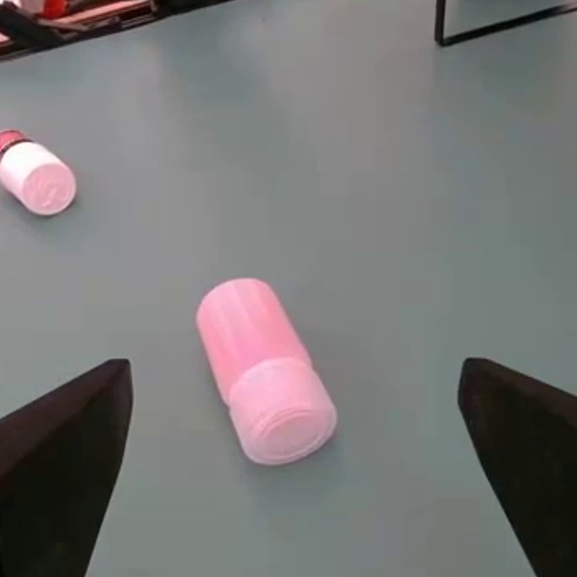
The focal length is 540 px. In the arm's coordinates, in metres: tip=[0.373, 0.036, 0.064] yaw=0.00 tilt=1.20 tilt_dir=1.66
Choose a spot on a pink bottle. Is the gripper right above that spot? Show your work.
Pink bottle: at (283, 414)
Where the gripper would land: (335, 535)
Gap right in the picture ≈ -0.010 m
Gap up in the picture ≈ 0.026 m
Picture right, in the arm's axes = (cos(yaw), sin(yaw)) = (cos(0.00), sin(0.00)) = (1.000, 0.000)
Picture up, in the arm's axes = (-sin(yaw), cos(yaw)) = (0.000, 1.000)
Move = gap right × picture right + gap up × picture up = -0.010 × (1.000, 0.000) + 0.026 × (0.000, 1.000) = (-0.010, 0.026) m
New position = tip + move = (0.373, 0.036) + (-0.010, 0.026) = (0.363, 0.062) m
Length of the move = √((-0.010)² + 0.026²) = 0.028 m
Lined up (within 0.02 m)? 0.028 ≥ 0.02, so no
